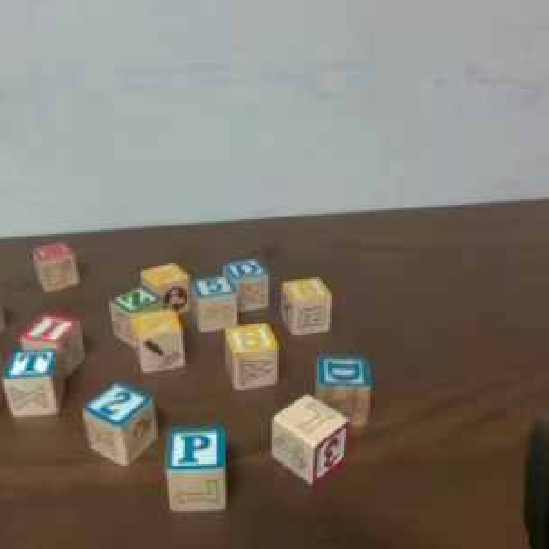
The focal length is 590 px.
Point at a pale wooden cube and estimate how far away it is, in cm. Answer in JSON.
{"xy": [118, 415], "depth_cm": 32.3}
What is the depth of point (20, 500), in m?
0.313
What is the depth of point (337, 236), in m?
0.584
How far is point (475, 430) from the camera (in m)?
0.346
